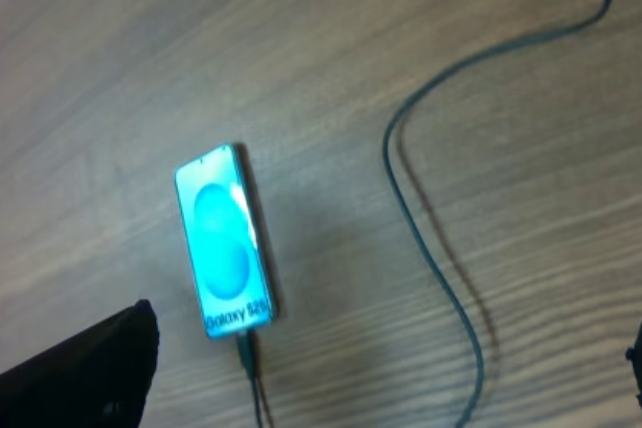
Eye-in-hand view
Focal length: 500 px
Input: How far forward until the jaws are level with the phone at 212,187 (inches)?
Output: Close to 11.1 inches.
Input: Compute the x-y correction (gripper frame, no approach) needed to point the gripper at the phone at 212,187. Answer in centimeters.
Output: Move the gripper 15.3 centimeters left and 12.5 centimeters down.
